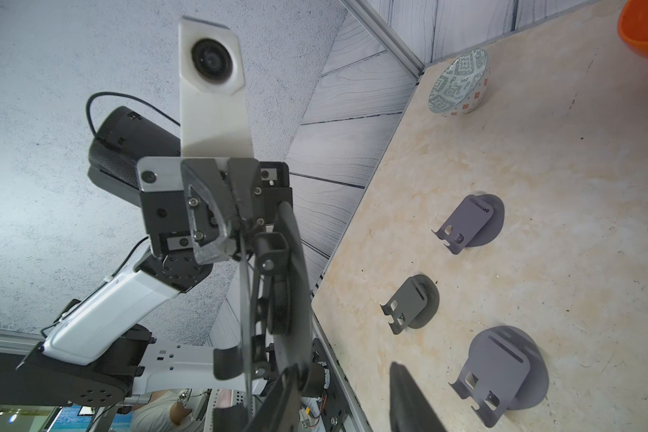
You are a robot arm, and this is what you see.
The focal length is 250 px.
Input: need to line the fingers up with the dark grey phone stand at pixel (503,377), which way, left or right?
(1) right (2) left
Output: 1
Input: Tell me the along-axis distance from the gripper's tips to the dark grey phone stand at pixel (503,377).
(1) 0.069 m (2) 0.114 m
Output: 2
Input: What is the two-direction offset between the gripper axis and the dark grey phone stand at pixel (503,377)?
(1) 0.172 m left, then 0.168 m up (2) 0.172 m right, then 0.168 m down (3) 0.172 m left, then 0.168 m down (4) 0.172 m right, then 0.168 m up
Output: 2
